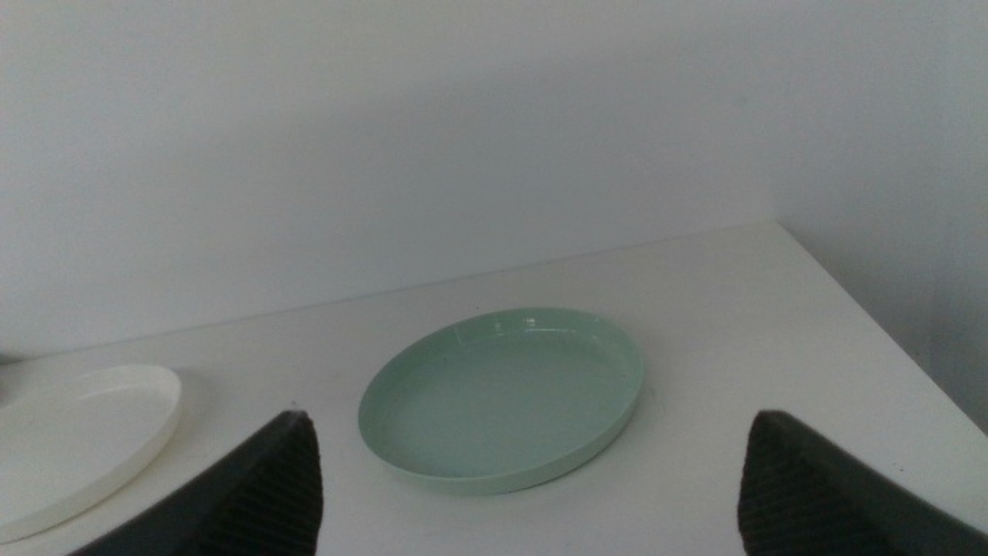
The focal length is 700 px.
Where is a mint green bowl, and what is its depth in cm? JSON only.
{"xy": [499, 402], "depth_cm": 45.2}
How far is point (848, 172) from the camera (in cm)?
60.5
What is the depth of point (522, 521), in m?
0.357
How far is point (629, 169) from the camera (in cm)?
60.7
